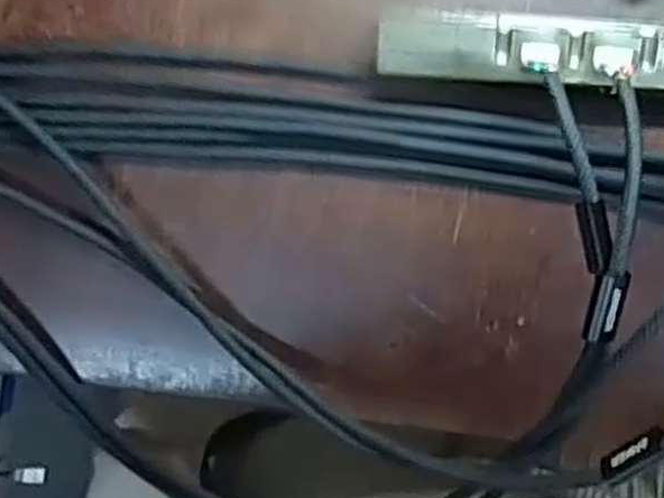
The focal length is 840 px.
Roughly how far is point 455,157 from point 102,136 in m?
0.112

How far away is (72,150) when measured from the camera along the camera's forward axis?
27.9 centimetres

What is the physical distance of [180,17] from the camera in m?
0.270

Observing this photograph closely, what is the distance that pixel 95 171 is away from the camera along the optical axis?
285 millimetres

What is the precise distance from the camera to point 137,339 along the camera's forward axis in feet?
0.979

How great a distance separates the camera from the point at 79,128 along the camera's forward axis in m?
0.280

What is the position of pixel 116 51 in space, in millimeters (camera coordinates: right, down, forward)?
(-66, -63, 277)

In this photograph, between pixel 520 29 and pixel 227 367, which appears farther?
pixel 227 367

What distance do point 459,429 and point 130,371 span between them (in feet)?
0.370

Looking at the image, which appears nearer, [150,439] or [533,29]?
[533,29]

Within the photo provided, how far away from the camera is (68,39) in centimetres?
27.8

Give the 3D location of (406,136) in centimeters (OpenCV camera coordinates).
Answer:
(2.5, -3.7, 26.7)

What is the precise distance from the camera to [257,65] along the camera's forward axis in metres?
0.271

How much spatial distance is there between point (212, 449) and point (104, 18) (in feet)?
0.718

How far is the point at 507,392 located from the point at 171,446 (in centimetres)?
24.6

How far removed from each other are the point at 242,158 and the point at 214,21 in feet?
0.144

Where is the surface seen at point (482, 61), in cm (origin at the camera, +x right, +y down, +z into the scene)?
(4.6, -5.7, 24.4)

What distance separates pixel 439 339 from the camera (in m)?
0.282

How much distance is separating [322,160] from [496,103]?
0.060 m

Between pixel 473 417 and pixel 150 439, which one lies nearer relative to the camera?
pixel 473 417

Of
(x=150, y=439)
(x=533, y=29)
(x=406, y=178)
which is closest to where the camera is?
(x=533, y=29)

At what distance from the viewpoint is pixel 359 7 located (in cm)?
26.2

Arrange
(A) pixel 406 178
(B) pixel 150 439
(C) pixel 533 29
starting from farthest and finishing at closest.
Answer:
(B) pixel 150 439 > (A) pixel 406 178 > (C) pixel 533 29
